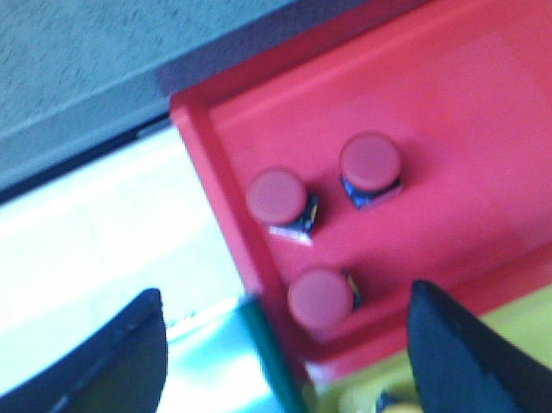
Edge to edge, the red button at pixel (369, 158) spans 4cm.
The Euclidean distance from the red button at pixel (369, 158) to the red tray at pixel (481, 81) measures 14cm.
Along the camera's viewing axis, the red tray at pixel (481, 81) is 38cm out.
